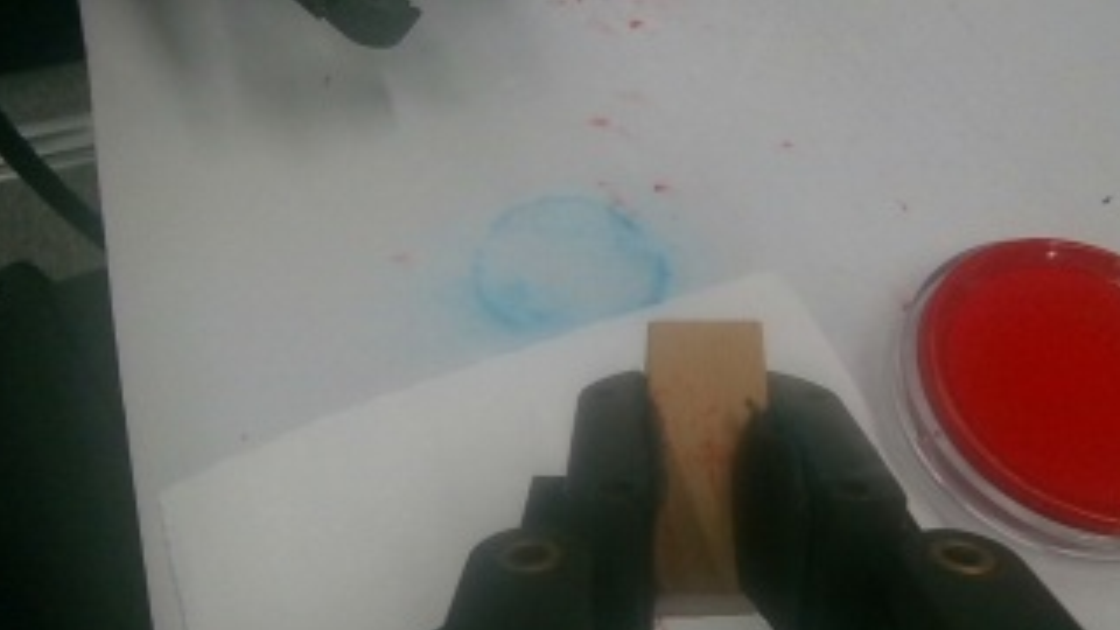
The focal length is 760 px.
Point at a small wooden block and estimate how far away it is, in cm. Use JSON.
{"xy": [705, 446], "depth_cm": 9.8}
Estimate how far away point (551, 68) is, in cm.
22.5
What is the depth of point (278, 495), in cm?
15.9
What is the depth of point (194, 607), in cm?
14.8
